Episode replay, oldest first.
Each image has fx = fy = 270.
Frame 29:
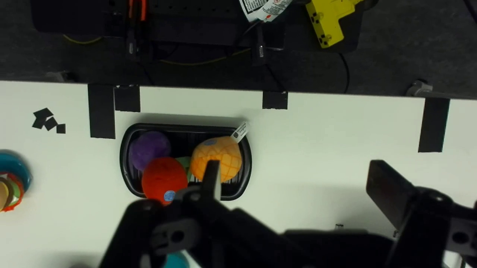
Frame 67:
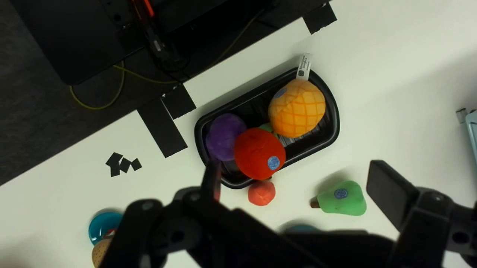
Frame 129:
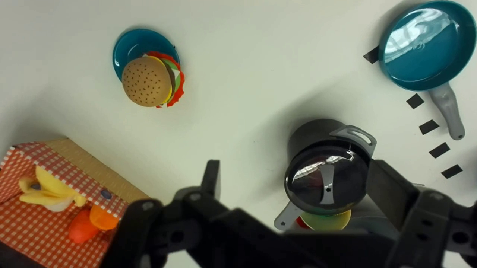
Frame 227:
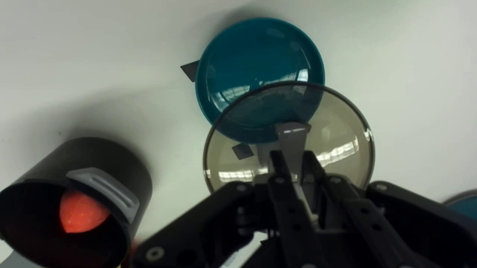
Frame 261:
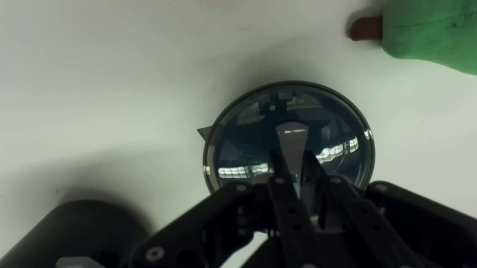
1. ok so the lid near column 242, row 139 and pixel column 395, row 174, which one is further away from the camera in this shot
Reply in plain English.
Pixel column 395, row 174 is more distant.
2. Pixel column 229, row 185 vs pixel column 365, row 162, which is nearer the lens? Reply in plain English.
Pixel column 229, row 185 is nearer.
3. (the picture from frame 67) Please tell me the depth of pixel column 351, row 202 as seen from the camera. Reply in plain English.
Maybe 484 millimeters.
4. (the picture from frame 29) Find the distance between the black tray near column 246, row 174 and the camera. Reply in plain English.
540 millimeters or so.
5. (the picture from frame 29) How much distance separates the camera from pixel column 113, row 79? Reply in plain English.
Roughly 1306 millimeters.
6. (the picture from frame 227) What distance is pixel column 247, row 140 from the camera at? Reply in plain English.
Looks like 185 millimeters.
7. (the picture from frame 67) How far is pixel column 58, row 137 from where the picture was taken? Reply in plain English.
That's 1343 millimeters.
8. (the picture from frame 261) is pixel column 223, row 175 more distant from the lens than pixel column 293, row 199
Yes
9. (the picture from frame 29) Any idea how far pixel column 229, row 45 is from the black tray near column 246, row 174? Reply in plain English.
252 millimeters
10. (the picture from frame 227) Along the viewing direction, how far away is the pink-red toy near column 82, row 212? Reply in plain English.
The camera is 268 millimeters from the pink-red toy near column 82, row 212.
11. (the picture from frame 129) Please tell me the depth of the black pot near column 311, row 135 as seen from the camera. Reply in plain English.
The depth is 377 millimeters.
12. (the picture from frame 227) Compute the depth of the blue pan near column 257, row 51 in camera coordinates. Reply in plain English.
That's 245 millimeters.
